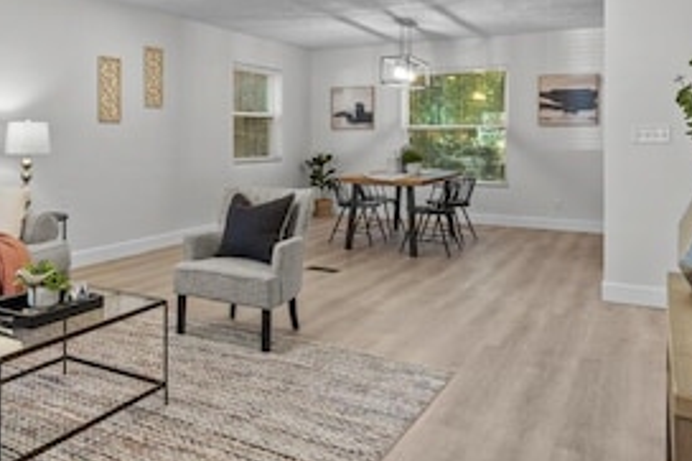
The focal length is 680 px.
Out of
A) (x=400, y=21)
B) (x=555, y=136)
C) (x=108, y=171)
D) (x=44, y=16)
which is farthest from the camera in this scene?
(x=555, y=136)

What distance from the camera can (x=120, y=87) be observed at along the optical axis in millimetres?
6473

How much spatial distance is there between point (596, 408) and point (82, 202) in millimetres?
4448

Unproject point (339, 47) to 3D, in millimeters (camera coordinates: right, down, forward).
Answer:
(-147, -2793, 10386)

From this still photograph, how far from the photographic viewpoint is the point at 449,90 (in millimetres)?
10177

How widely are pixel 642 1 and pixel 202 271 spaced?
148 inches

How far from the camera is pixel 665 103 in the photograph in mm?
5474

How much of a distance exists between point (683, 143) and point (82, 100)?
4744 mm

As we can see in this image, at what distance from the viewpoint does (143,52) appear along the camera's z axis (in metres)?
6.77

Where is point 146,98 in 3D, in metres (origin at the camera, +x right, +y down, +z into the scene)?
(-2.12, -1.40, 6.89)

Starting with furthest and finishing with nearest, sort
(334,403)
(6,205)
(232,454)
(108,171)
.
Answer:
1. (108,171)
2. (6,205)
3. (334,403)
4. (232,454)

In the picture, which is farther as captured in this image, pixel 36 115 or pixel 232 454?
pixel 36 115

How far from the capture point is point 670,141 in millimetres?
5495

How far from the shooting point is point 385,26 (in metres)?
8.65

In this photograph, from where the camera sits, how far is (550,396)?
149 inches

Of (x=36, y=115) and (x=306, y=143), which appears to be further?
(x=306, y=143)

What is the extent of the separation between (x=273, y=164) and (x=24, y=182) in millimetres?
4932

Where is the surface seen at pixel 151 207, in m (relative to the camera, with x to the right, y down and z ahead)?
(-2.11, -0.24, 7.13)

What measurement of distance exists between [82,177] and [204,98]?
230cm

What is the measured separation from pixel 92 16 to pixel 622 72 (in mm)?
4418

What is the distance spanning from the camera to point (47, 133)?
5.02 meters

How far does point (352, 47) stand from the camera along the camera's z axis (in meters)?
10.4

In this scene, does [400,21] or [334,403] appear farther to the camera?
[400,21]
